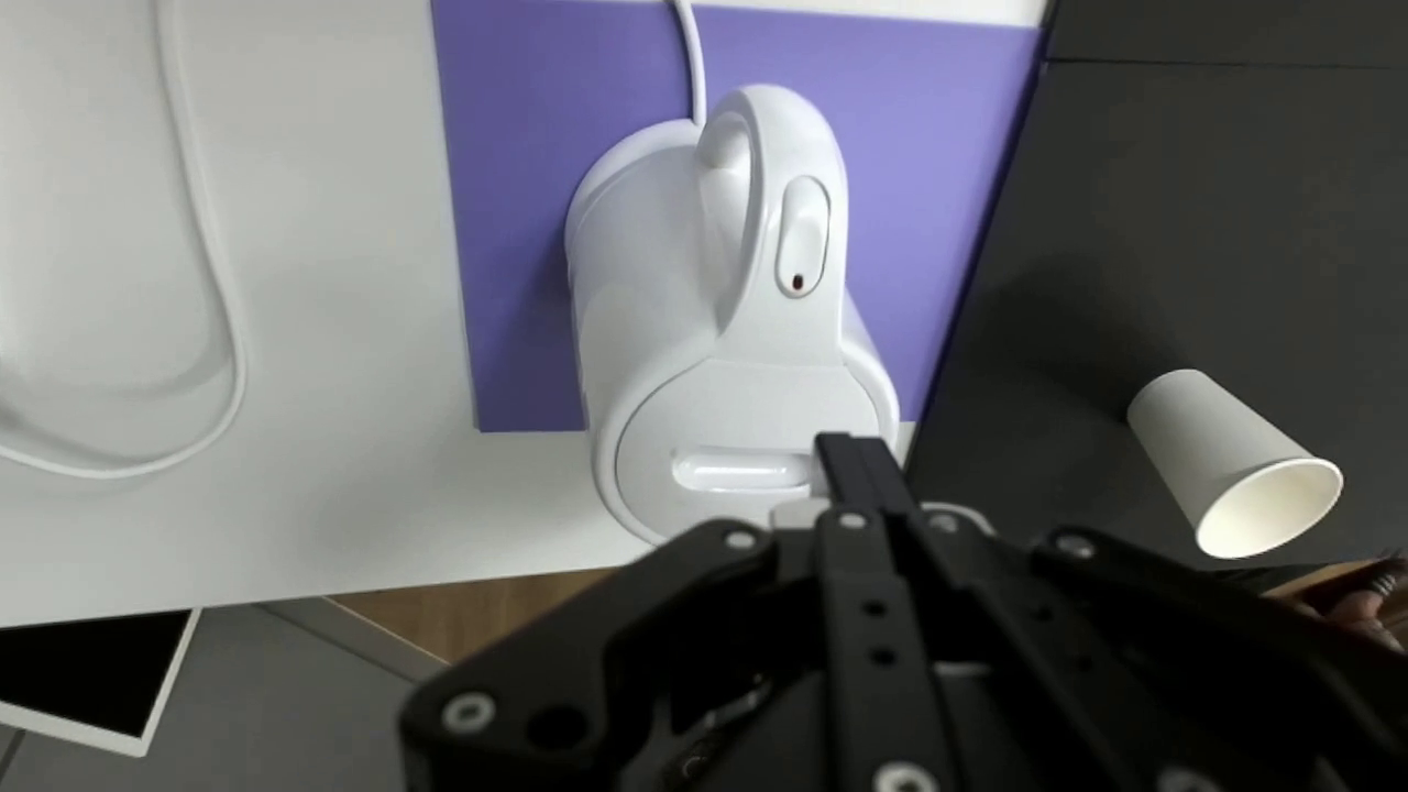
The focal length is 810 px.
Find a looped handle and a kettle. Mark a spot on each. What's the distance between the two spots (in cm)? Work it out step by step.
Looped handle: pixel (765, 135), depth ≈ 26.8 cm
Kettle: pixel (730, 366), depth ≈ 28.1 cm
Difference across the image ≈ 7.7 cm
Depth difference = 28.1 − 26.8 = 1.3 cm
Total distance = √(difference across the image² + depth difference²) = √(7.7² + 1.3²) = 7.8 cm
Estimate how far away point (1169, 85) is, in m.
0.428
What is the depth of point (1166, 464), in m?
0.546
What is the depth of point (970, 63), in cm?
40.8
